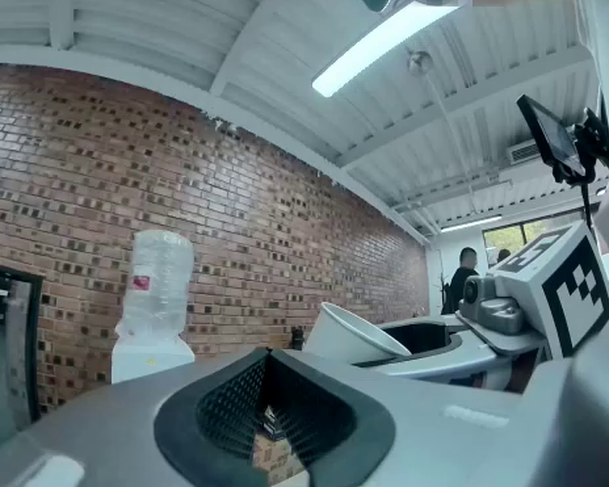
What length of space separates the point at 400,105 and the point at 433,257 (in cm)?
378.7

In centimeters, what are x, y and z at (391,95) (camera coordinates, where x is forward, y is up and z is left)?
(166.0, 141.7, -88.4)

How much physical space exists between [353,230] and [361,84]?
1.480 m

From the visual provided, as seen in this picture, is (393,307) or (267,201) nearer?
(267,201)

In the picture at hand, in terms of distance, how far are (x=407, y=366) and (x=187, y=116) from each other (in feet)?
5.559

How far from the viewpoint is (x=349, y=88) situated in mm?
1613

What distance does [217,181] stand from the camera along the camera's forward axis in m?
1.221

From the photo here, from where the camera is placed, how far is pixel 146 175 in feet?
2.933

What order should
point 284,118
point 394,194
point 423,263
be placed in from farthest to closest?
point 423,263 > point 394,194 > point 284,118

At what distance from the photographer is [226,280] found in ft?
3.699

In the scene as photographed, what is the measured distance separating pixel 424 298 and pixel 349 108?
3972 mm

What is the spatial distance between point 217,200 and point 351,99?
5.272 feet

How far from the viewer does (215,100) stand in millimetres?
1349

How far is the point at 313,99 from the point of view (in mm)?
1719

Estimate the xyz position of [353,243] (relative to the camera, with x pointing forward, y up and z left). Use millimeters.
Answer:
(2231, 3, -550)

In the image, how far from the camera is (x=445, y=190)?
9.524 feet

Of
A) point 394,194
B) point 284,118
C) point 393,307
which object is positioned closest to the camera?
point 284,118

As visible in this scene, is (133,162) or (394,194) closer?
(133,162)

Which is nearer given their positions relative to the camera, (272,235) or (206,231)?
(206,231)

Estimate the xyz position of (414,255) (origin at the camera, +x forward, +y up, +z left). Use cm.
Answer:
(387.5, -21.2, -221.7)

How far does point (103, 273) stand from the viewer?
0.651 meters

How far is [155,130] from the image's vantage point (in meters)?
0.966

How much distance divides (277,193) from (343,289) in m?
1.103
